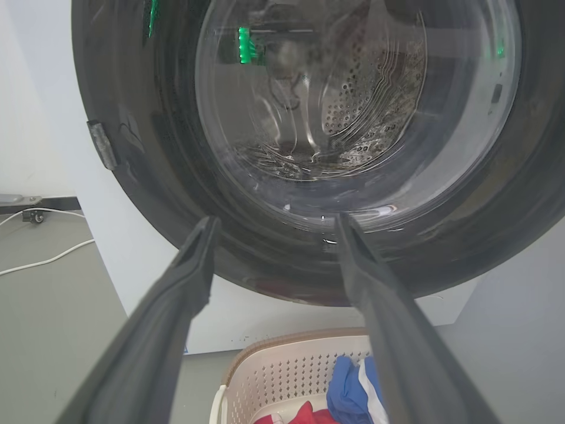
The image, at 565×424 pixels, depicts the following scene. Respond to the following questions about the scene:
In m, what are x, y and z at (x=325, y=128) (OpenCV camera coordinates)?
(0.057, -0.111, 0.380)

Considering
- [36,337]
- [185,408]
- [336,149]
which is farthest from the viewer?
[36,337]

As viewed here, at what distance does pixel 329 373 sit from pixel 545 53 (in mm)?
512

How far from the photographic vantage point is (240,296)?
1.525 feet

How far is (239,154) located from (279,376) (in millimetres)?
349

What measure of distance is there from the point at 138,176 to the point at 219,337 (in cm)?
34.3

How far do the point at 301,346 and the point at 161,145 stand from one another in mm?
348

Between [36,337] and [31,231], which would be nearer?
[36,337]

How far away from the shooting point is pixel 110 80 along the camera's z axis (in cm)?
25.3

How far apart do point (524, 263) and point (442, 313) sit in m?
0.41

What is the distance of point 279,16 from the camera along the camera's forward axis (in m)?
0.29

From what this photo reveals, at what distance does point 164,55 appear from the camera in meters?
0.26

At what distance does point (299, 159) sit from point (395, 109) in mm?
142

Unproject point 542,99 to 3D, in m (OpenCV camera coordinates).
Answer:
(0.278, -0.121, 0.289)

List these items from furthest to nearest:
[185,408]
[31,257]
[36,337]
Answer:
[31,257], [36,337], [185,408]

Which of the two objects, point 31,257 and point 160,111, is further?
point 31,257

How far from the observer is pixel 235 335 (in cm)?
52.3

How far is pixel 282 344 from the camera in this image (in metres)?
0.44

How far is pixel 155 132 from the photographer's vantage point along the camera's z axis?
0.29 m

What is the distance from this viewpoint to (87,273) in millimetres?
764

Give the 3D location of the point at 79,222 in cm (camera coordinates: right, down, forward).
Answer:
(-66.0, 3.4, 94.5)

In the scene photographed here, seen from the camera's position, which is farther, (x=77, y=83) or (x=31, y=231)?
(x=31, y=231)

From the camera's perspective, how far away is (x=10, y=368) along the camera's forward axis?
21.78 inches
